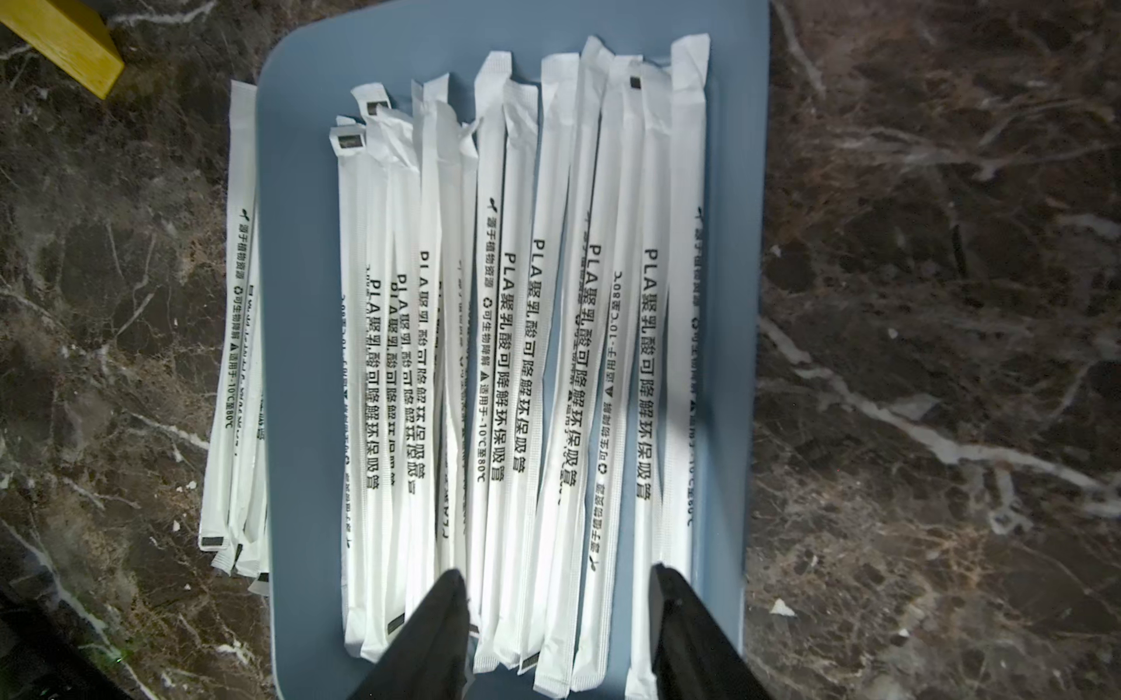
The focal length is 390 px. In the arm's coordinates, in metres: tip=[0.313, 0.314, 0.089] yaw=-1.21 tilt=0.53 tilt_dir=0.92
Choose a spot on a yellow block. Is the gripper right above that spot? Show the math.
Yellow block: pixel (91, 66)
Spot straight below the gripper: (605, 493)
Gap right in the image ≈ -0.315 m
Gap up in the image ≈ 0.212 m
Image right, in the arm's axes = (cos(yaw), sin(yaw)) = (cos(-1.21), sin(-1.21)) = (0.353, -0.936)
Image up, in the arm's axes = (-sin(yaw), cos(yaw)) = (0.936, 0.353)
Move = gap right * image right + gap up * image up = -0.315 * (0.353, -0.936) + 0.212 * (0.936, 0.353) = (0.087, 0.370) m
Goal = tip + move = (0.313, 0.314) + (0.087, 0.370) = (0.400, 0.684) m
Distance to move = sqrt(0.087^2 + 0.370^2) = 0.380 m
Lined up (within 0.02 m)? 0.380 >= 0.02, so no
